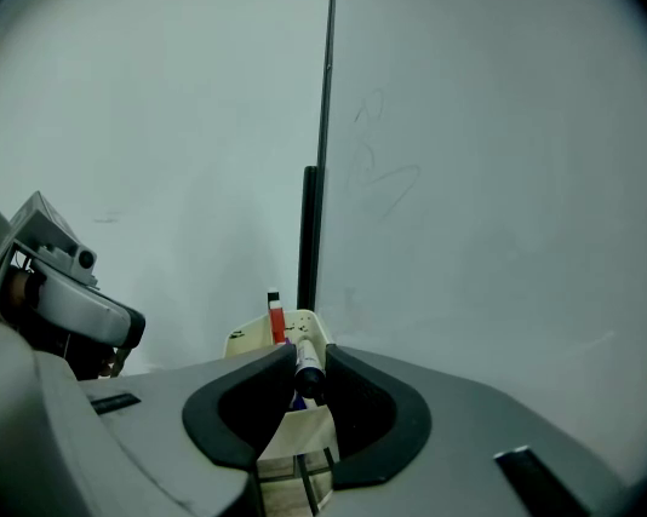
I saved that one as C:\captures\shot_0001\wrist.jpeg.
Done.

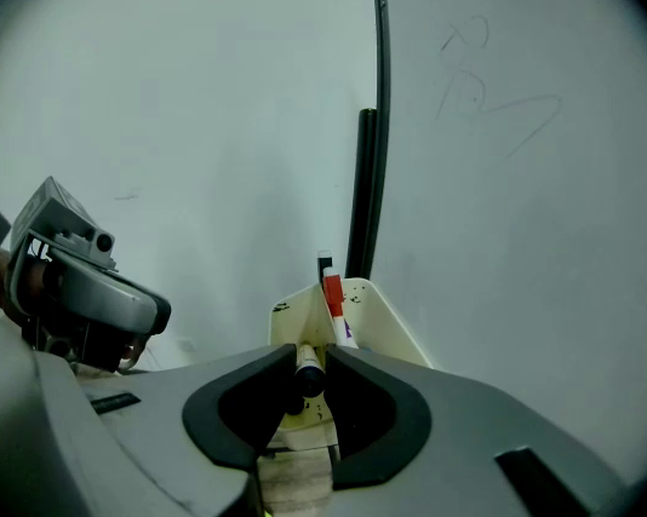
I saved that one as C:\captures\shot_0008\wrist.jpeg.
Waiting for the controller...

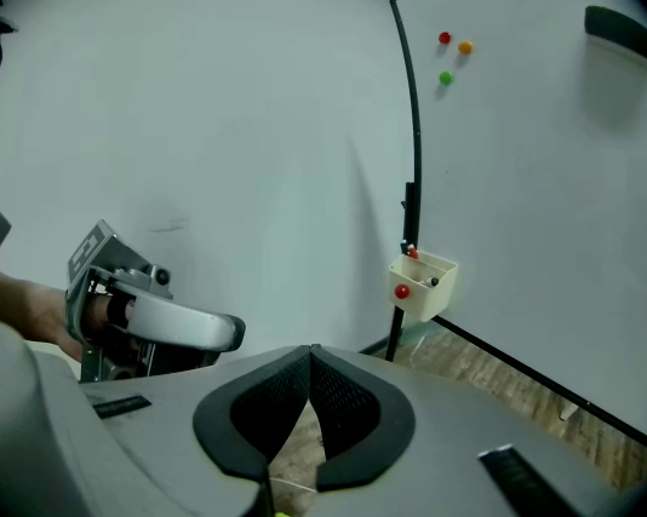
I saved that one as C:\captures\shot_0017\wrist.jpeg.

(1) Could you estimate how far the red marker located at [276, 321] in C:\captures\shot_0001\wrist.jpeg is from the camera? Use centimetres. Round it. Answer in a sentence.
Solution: The camera sees the red marker located at [276, 321] in C:\captures\shot_0001\wrist.jpeg at a depth of 18 cm.
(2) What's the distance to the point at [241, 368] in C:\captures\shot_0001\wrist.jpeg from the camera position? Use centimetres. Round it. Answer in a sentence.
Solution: The distance between the lens and the point at [241, 368] in C:\captures\shot_0001\wrist.jpeg is 7 cm.
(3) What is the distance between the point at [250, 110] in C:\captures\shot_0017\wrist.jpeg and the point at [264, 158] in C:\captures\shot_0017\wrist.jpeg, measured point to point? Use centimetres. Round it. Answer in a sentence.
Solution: The segment joining the point at [250, 110] in C:\captures\shot_0017\wrist.jpeg and the point at [264, 158] in C:\captures\shot_0017\wrist.jpeg has a length of 18 cm.
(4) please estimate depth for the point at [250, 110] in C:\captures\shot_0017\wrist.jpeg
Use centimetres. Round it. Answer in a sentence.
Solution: The point at [250, 110] in C:\captures\shot_0017\wrist.jpeg sits 50 cm from the camera.
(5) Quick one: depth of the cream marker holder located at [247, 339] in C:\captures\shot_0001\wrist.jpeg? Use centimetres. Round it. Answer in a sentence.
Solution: The distance between the lens and the cream marker holder located at [247, 339] in C:\captures\shot_0001\wrist.jpeg is 19 cm.
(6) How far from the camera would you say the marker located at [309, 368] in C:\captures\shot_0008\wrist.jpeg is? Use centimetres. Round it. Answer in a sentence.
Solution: The distance between the lens and the marker located at [309, 368] in C:\captures\shot_0008\wrist.jpeg is 10 cm.
